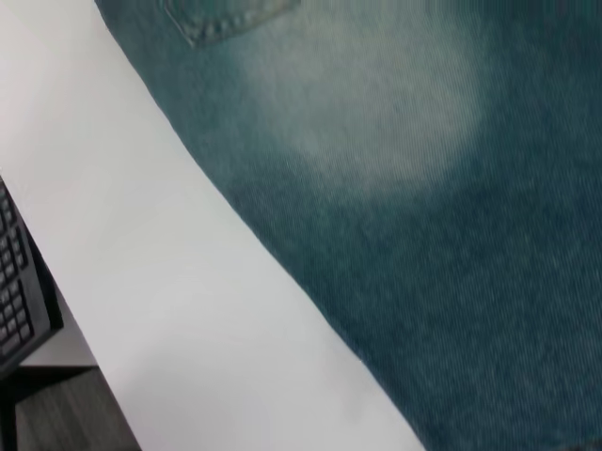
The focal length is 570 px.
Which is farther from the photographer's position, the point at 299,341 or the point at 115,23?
the point at 115,23

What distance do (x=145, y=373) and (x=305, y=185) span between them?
5.04 inches

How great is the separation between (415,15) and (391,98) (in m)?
0.038

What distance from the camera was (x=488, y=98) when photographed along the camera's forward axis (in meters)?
0.226

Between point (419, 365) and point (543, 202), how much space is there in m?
0.076

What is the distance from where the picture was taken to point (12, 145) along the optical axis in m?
0.392

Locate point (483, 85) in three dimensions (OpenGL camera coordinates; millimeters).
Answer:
(70, 56, -228)

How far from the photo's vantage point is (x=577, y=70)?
0.693ft

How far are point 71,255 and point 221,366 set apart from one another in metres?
0.131

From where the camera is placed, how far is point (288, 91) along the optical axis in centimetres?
27.8

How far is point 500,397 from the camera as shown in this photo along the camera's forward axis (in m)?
0.202

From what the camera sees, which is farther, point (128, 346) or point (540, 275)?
point (128, 346)

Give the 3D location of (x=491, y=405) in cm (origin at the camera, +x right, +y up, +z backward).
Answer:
(6.5, -6.3, -20.3)

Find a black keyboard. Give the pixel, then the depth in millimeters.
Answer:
[14, 283], 657 millimeters

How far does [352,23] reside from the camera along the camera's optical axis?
0.878 feet

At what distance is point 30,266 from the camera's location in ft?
2.131

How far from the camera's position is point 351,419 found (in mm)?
231

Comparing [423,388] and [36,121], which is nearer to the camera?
[423,388]
